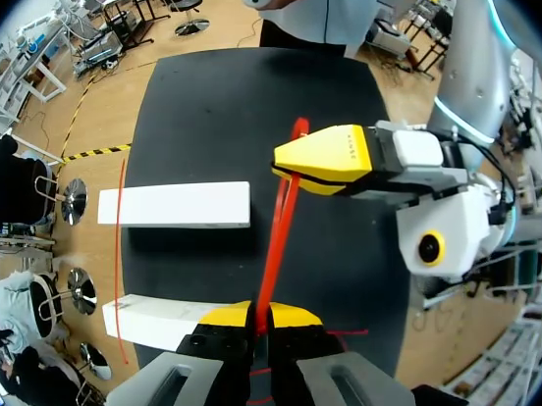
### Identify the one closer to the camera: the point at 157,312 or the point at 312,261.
the point at 157,312

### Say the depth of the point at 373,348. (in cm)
37.7 cm

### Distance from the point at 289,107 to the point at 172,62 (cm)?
39.8 cm

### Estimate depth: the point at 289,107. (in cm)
47.0 cm

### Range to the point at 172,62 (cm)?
47.8 cm

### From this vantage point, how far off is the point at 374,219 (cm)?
43.7 cm

